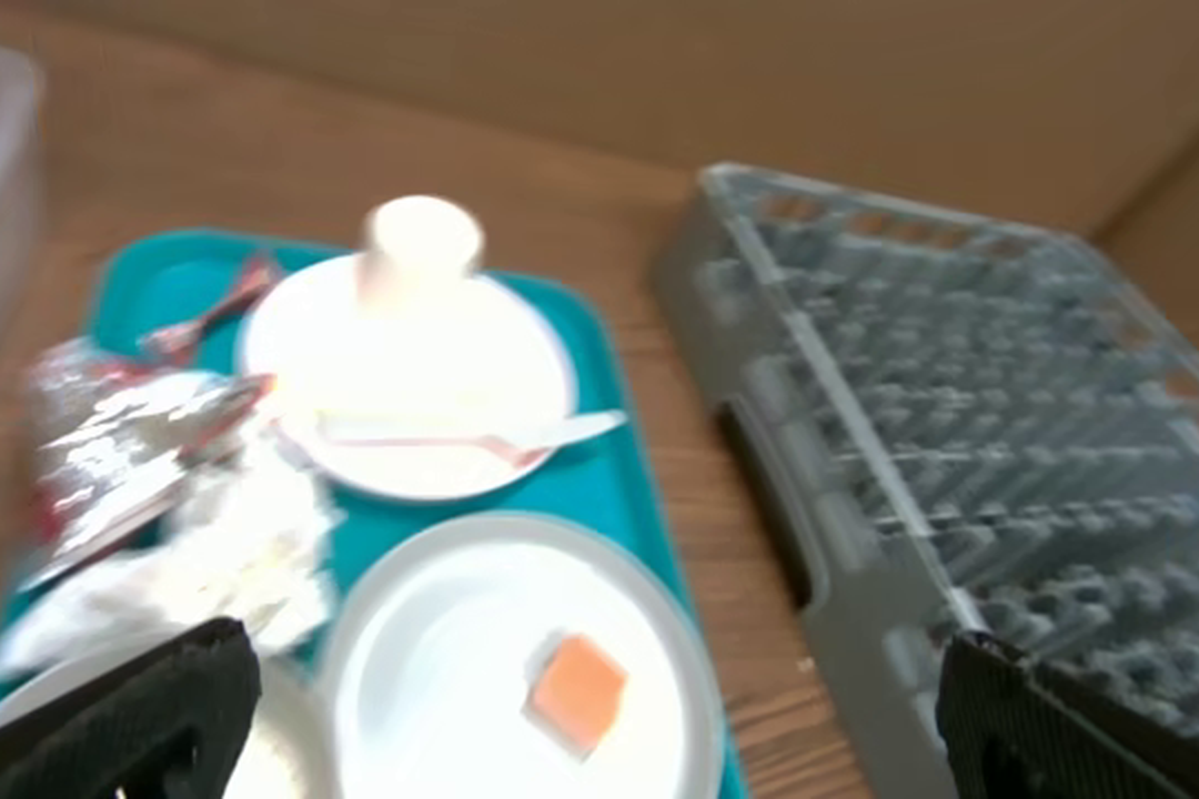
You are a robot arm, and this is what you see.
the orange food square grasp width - 38 mm
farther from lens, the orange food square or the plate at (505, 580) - the plate
